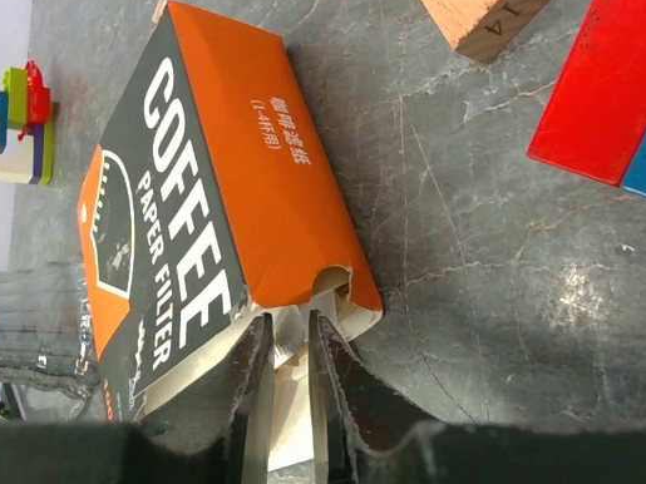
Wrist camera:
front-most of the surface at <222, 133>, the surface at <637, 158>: surface at <637, 158>
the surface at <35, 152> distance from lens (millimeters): 609
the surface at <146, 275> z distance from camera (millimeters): 198
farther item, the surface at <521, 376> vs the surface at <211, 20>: surface at <211, 20>
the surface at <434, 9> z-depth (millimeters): 151
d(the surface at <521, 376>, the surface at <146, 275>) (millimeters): 132
